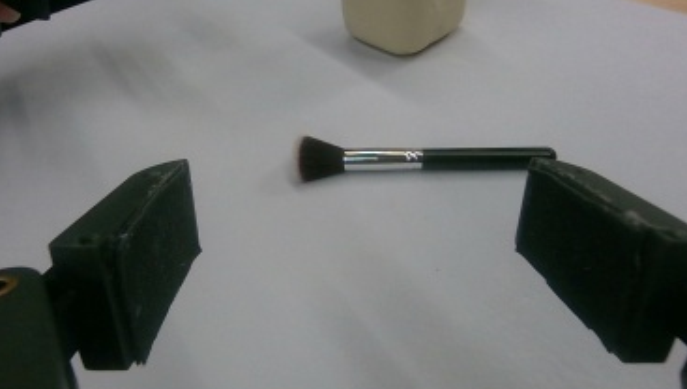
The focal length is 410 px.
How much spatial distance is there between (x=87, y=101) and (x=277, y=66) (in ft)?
0.548

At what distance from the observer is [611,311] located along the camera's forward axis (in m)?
0.077

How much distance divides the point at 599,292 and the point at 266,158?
21.5cm

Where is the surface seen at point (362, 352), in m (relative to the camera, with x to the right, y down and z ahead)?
(0.008, 0.067, 0.174)

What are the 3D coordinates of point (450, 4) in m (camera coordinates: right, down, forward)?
(0.081, -0.145, 0.311)

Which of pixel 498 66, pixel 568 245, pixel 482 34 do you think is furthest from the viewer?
pixel 482 34

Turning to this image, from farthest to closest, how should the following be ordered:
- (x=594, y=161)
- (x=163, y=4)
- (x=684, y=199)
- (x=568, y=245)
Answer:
(x=163, y=4) > (x=594, y=161) > (x=684, y=199) > (x=568, y=245)

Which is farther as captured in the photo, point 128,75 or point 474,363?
point 128,75

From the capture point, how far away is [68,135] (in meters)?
0.310

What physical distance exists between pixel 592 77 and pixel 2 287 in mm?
326

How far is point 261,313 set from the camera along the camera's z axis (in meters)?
0.191

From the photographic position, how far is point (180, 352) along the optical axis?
0.599ft

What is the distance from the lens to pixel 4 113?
344 millimetres

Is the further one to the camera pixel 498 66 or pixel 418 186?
pixel 498 66

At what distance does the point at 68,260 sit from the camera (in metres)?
0.064

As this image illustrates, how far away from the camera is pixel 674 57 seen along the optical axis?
0.930 ft

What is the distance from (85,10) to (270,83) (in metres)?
0.331

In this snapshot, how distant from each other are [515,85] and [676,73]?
0.324ft

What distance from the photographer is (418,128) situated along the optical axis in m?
0.268

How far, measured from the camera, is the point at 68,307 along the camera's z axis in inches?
2.51

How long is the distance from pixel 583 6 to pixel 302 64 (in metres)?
0.240

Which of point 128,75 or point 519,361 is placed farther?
point 128,75

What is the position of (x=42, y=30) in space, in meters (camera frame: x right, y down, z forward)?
(-0.351, -0.191, 0.457)
